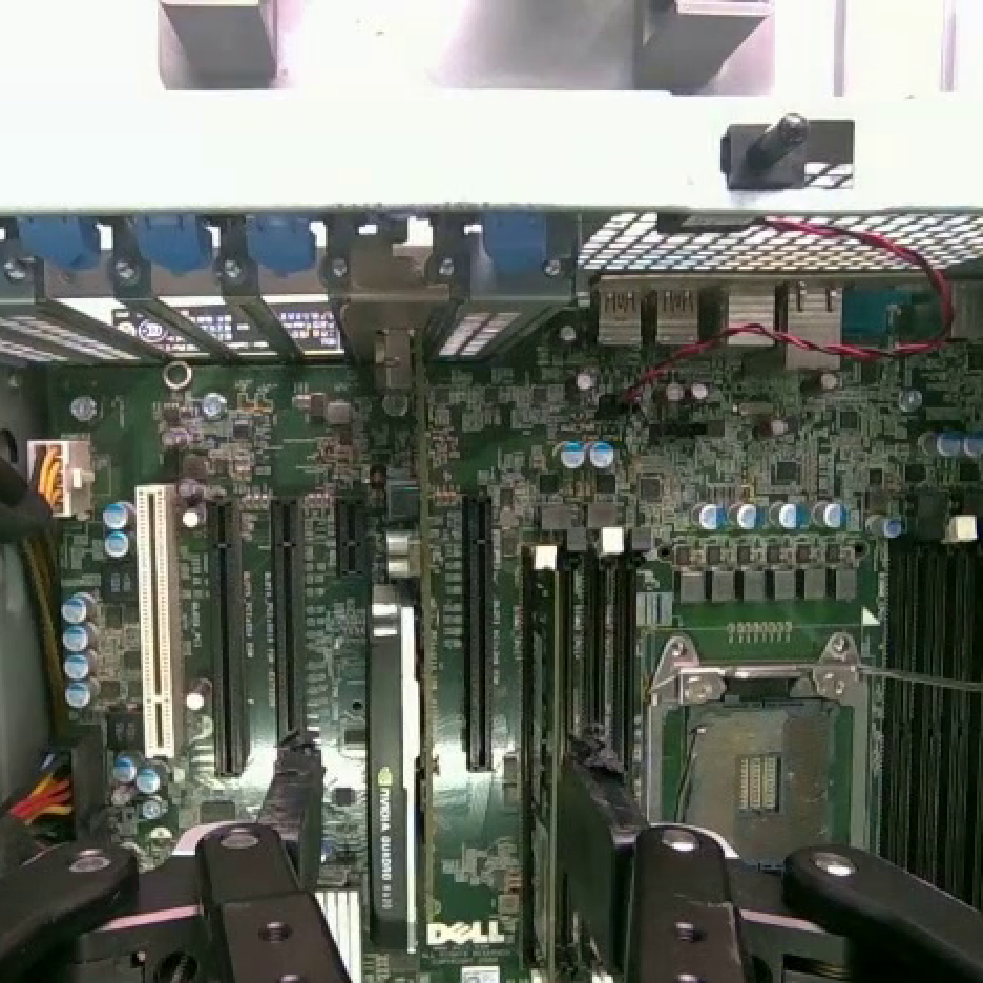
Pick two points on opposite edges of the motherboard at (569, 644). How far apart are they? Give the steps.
True size ≈ 27.5 cm
Edges: (67, 676), (901, 623)
Size in the image = √((901 − 67)² + (676 − 623)²) = 836 px
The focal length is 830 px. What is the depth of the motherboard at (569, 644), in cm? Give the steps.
Depth = focal length × true size ÷ size in the image = 830 × 27.5 ÷ 836 = 27.3 cm
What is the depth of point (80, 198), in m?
0.115
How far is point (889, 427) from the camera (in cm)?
27.3
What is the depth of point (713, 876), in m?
0.092
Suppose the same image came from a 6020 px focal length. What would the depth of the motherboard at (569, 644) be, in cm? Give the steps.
Depth = focal length × true size ÷ size in the image = 6020 × 27.5 ÷ 836 = 198.0 cm
